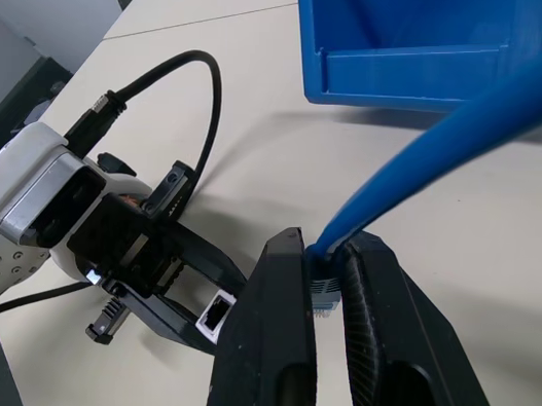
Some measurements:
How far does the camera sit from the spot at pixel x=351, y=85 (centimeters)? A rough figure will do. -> Approximately 21 cm
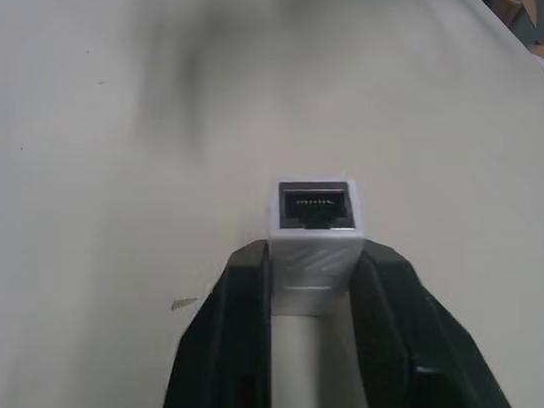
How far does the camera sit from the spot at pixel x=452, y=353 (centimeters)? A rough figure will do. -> Approximately 6 cm
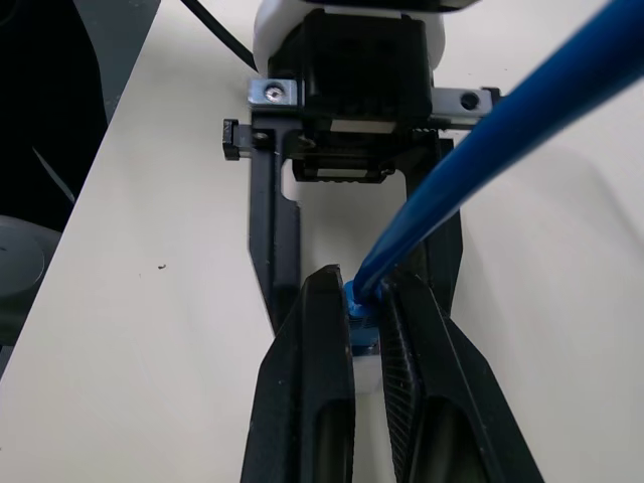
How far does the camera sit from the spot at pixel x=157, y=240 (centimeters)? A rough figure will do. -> Approximately 17 cm
